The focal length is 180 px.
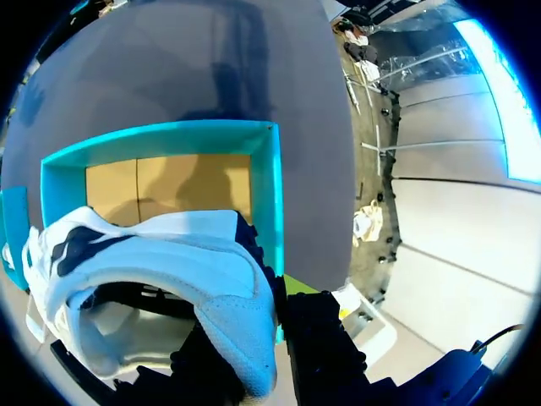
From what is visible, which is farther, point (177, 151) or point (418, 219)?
point (418, 219)

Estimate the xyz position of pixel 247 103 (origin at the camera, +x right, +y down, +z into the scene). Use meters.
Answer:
(-0.041, -0.194, 0.294)

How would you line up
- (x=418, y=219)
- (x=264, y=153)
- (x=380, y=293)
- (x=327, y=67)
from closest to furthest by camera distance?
(x=264, y=153), (x=327, y=67), (x=418, y=219), (x=380, y=293)

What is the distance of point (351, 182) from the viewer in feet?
1.23

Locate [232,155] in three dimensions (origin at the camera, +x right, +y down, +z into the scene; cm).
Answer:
(-6.5, -9.0, 29.7)

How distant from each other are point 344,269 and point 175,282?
16.78 inches

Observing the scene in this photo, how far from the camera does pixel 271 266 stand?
212mm

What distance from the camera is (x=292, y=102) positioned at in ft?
1.04

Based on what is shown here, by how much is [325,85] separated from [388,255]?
184.8cm

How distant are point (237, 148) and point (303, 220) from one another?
0.617 feet

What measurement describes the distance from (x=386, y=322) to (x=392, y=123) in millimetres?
1800

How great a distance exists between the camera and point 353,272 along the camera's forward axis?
142.5 centimetres

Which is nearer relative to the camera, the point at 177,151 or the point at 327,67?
the point at 177,151

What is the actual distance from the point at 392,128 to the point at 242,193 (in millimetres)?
1879

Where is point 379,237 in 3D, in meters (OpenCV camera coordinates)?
(1.062, 0.290, 1.464)

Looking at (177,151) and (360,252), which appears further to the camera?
(360,252)

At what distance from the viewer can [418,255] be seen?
117.5 cm

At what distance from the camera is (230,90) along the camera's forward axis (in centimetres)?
28.2

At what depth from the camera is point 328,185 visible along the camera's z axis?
359mm

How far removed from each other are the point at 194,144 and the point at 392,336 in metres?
1.27

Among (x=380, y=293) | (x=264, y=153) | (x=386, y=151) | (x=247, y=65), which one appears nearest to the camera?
(x=264, y=153)

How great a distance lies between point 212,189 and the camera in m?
0.30

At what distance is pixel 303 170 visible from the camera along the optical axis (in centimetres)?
34.0
